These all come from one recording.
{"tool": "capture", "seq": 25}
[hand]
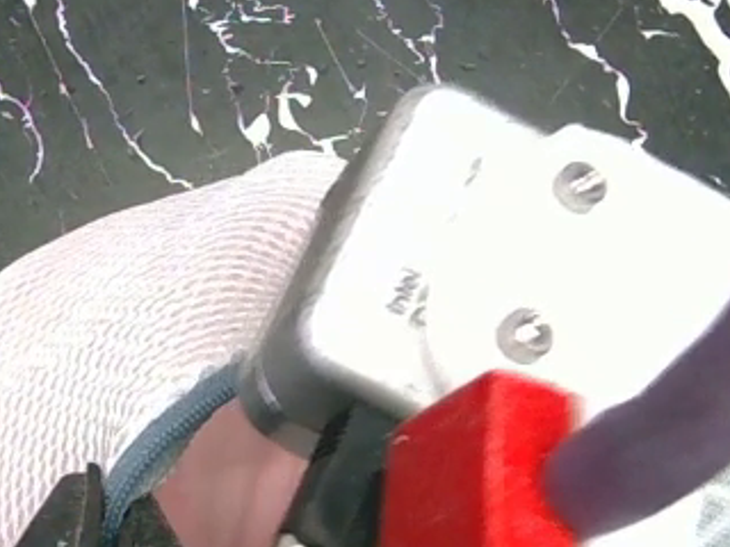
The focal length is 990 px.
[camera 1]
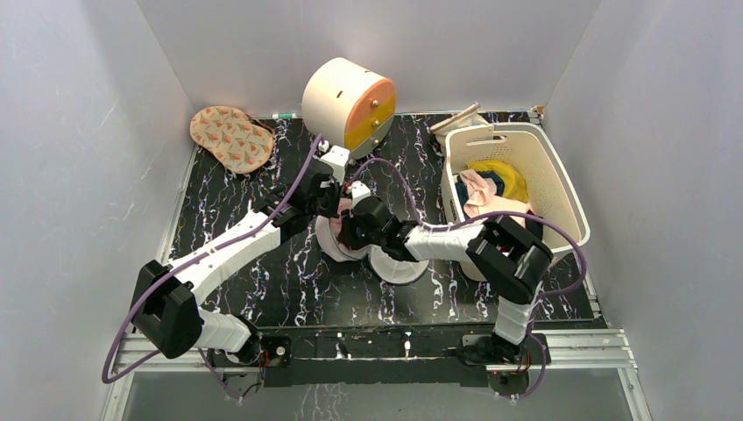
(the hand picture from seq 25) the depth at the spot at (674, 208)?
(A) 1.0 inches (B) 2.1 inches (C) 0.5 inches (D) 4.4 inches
(D) 4.4 inches
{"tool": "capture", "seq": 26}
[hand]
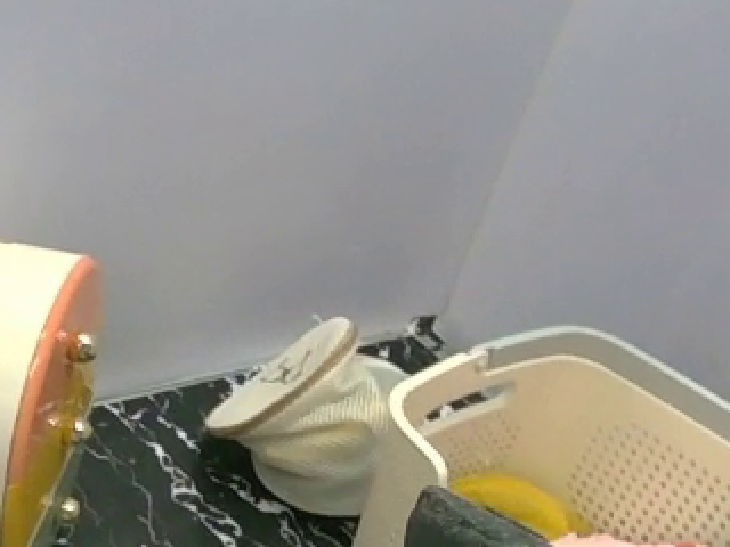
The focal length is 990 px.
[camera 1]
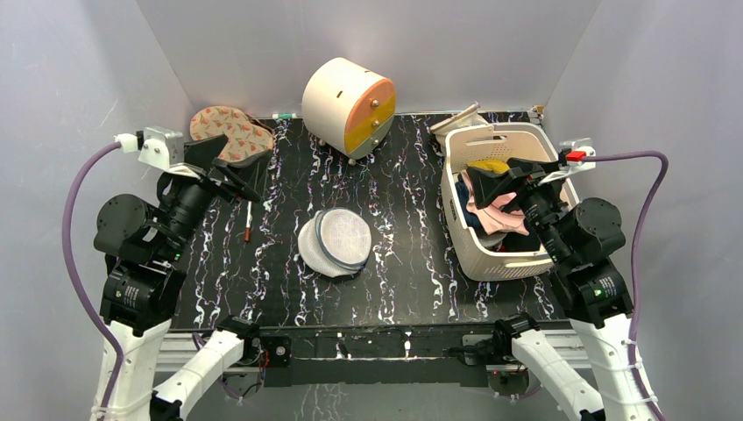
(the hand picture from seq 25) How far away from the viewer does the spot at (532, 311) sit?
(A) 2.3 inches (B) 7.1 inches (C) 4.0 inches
(C) 4.0 inches
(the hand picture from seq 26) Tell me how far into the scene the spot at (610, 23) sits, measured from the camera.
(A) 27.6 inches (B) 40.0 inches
(B) 40.0 inches
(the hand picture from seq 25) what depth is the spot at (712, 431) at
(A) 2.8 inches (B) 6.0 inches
(A) 2.8 inches
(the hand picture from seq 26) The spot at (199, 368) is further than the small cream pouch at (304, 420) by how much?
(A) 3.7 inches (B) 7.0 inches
(B) 7.0 inches
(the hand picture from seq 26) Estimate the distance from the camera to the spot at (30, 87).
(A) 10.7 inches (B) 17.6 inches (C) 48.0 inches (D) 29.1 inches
(D) 29.1 inches
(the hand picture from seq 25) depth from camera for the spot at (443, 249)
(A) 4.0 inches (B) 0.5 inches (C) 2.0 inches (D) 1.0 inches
(A) 4.0 inches
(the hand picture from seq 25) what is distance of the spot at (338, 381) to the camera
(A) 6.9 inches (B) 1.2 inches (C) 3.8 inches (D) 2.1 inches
(C) 3.8 inches
